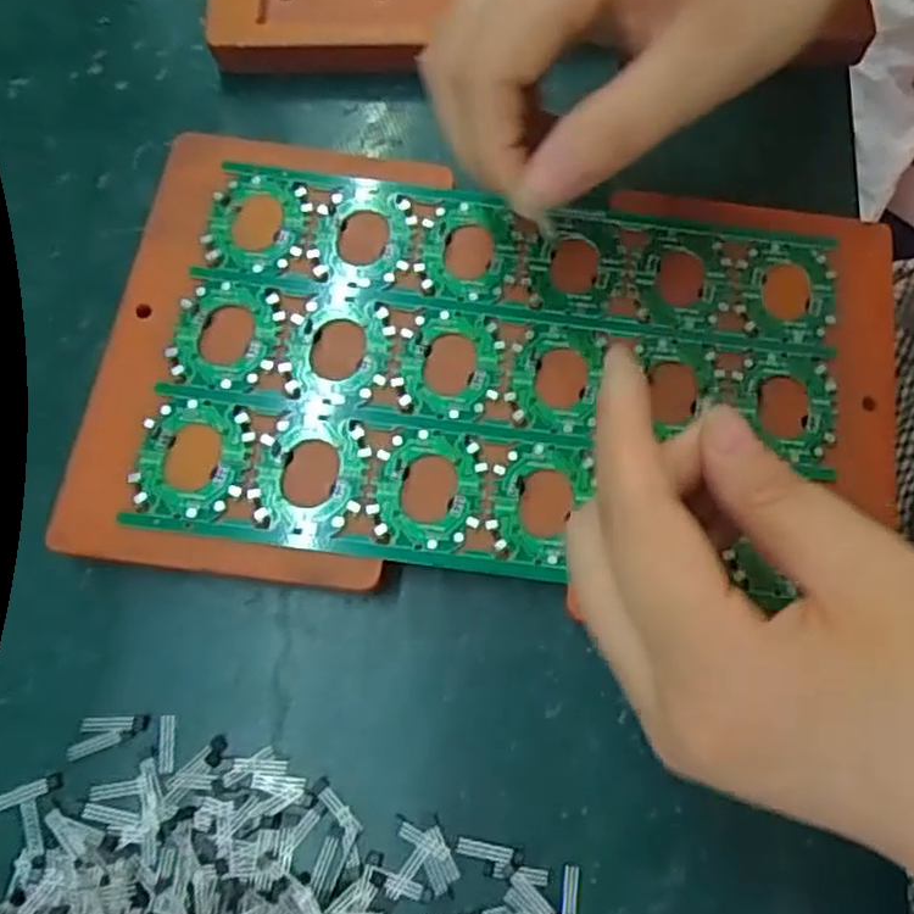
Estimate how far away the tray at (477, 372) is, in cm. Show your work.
Opposite edges: (103, 350), (894, 457)
Real size ~ 24.4 cm
Apparent size = sqrt((894 - 103)**2 + (457 - 350)**2) = 798 px
Focal length ~ 830 px
Distance = focal length * real size / apparent size = 830 * 24.4 / 798 = 25.4 cm
